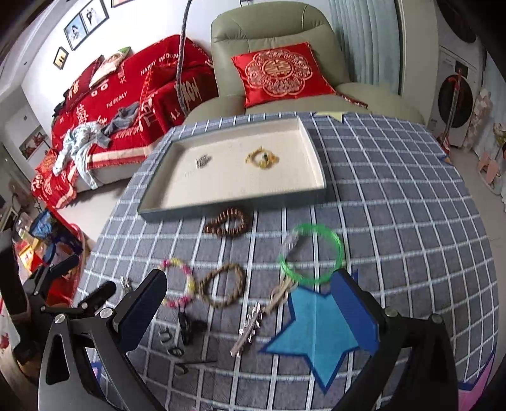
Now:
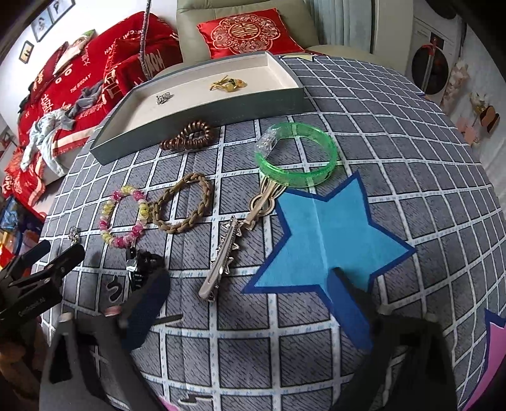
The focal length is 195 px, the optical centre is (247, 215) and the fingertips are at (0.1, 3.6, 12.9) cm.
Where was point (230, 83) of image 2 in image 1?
[264, 159]
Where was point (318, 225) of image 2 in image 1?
[315, 315]
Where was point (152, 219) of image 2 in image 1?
[198, 293]
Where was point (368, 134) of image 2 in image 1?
[377, 228]
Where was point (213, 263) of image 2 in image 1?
[241, 334]
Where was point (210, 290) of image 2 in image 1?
[237, 350]
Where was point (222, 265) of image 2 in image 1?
[247, 337]
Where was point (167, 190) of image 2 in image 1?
[210, 273]
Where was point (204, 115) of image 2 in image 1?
[240, 205]
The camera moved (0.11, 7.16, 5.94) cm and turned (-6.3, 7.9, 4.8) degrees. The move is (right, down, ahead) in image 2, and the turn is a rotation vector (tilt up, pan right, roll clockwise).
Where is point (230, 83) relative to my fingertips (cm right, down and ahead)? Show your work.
Same point in image 1: (264, 159)
Lens distortion: too large to triangulate
Depth by eye ≈ 24.3 cm
Right of the camera ≈ -2.6 cm
Down from the camera ≈ -19.9 cm
From the fingertips = (right, down, depth) − fingertips = (-2.6, -19.9, 24.3) − (0.1, 3.6, 12.9) = (-2.7, -23.5, 11.4) cm
Would closing now pinch that exact spot? no
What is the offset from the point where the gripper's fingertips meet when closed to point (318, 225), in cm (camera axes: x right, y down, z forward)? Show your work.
Same point in image 1: (315, 315)
Lens distortion: too large to triangulate
Depth by eye ≈ 13.6 cm
Right of the camera ≈ 5.2 cm
Down from the camera ≈ 0.7 cm
From the fingertips = (right, down, depth) − fingertips = (5.2, 0.7, 13.6) − (0.1, 3.6, 12.9) = (5.1, -2.9, 0.7) cm
Would closing now pinch that exact spot? no
